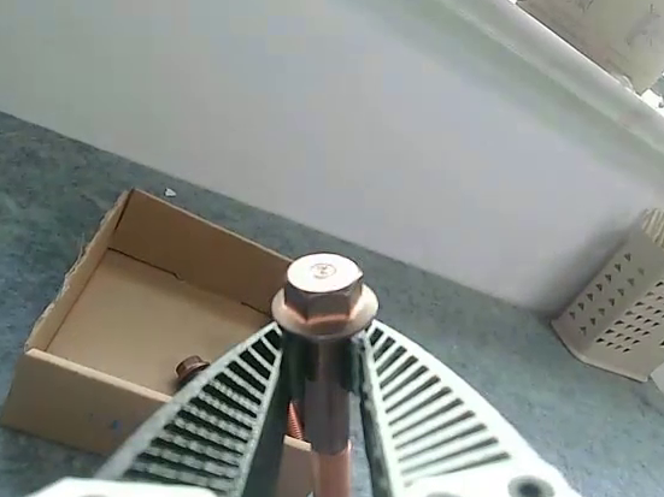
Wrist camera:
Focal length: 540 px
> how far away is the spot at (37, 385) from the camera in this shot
235 mm
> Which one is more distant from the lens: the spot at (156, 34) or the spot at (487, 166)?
The spot at (487, 166)
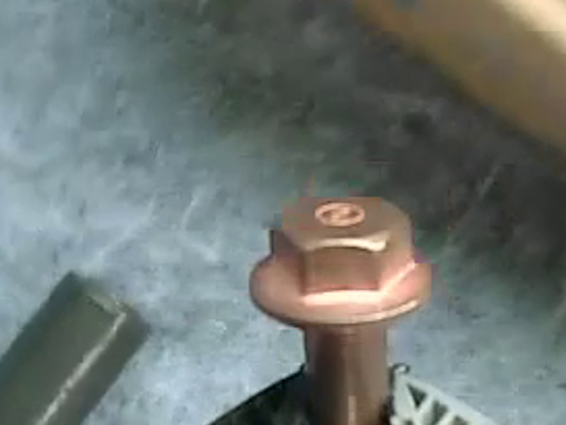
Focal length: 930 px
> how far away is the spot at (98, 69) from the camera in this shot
175 mm
